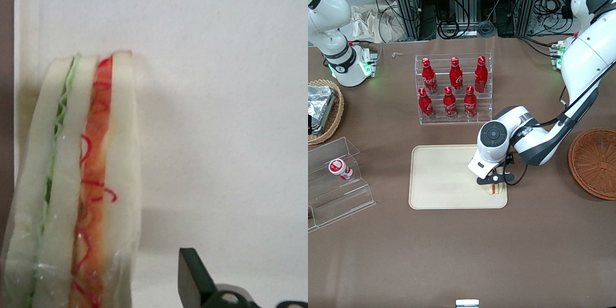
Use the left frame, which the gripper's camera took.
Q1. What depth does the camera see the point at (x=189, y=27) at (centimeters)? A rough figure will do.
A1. Approximately 19 cm

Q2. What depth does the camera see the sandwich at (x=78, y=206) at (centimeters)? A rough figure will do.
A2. Approximately 14 cm

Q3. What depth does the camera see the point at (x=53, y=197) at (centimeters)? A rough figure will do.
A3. Approximately 14 cm

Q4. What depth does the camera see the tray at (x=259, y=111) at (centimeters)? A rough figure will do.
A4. Approximately 20 cm

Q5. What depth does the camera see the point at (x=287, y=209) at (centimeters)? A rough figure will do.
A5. Approximately 22 cm

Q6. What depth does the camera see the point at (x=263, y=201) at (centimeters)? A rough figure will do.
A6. Approximately 22 cm

